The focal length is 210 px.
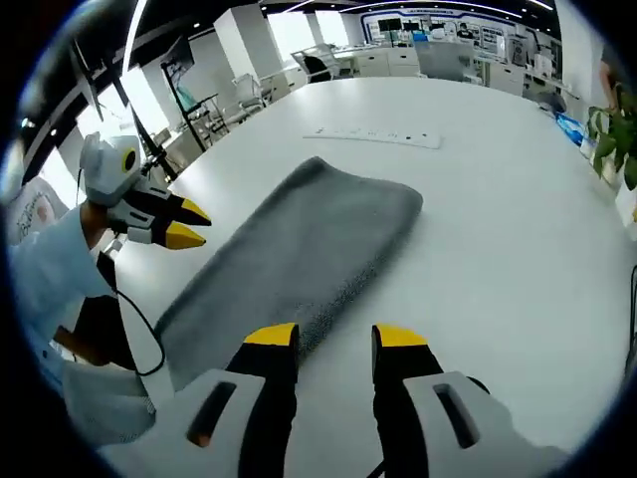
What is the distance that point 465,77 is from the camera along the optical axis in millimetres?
1289

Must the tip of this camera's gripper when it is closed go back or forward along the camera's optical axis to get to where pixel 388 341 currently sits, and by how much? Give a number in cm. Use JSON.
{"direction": "back", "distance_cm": 4.3}

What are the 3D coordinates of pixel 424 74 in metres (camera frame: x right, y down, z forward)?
(0.952, -1.542, 1.447)

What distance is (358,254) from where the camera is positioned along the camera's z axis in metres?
0.193

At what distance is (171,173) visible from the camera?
2.395 ft

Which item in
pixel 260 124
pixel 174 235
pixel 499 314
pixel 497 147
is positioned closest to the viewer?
pixel 499 314

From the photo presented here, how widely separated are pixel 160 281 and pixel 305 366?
0.300 metres

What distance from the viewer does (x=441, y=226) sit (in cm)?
20.3

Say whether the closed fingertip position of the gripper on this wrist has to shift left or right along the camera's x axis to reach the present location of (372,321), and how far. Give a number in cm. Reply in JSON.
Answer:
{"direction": "right", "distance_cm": 2.8}

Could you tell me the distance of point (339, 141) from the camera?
0.377 m

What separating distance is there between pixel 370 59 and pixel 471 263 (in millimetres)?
2816

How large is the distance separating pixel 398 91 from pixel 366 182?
20.12 inches

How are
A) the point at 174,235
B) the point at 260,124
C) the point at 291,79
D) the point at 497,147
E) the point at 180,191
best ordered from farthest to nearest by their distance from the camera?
1. the point at 291,79
2. the point at 260,124
3. the point at 180,191
4. the point at 497,147
5. the point at 174,235

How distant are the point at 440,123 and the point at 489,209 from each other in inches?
9.62

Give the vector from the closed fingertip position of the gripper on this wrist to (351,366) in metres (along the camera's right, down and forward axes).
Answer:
(0.009, 0.053, 0.016)

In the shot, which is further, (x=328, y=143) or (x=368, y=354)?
(x=328, y=143)

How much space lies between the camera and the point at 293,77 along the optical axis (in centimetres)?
322.5

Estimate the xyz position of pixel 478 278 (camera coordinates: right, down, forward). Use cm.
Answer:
(14.2, 4.3, 15.6)

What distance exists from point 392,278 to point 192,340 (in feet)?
0.745

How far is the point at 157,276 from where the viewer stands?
0.288m

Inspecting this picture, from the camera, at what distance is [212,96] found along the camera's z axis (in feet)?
4.467

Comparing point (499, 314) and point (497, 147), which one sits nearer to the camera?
point (499, 314)

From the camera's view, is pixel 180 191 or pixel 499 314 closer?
pixel 499 314

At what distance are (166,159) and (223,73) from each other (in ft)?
14.361

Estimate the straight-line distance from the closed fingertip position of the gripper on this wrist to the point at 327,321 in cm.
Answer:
4.7

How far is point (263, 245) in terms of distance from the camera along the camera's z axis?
9.39 inches

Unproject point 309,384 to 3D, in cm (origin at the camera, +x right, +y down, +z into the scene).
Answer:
(-1.5, 12.6, 14.1)
